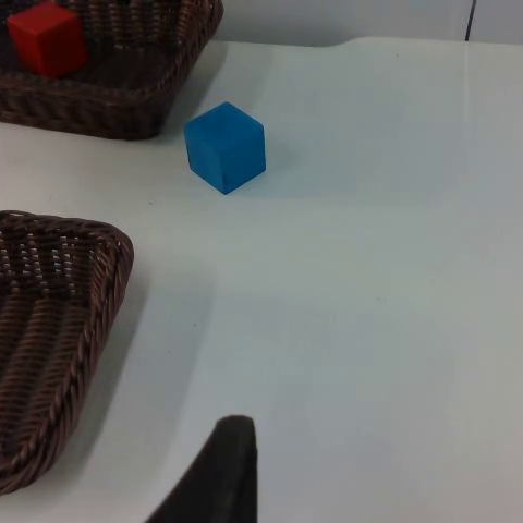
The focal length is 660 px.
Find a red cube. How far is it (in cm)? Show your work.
Pixel: (48, 37)
Edges: (18, 55), (82, 26)
Size in pixels = √((82 - 18)² + (55 - 26)²) = 70 px
Actual size ≈ 6.9 cm
Distance from the camera = focal length × actual size / size in pixels = 660 × 6.9 / 70 = 65.1 cm
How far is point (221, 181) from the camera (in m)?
0.560
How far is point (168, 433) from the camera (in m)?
0.426
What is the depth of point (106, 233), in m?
0.452
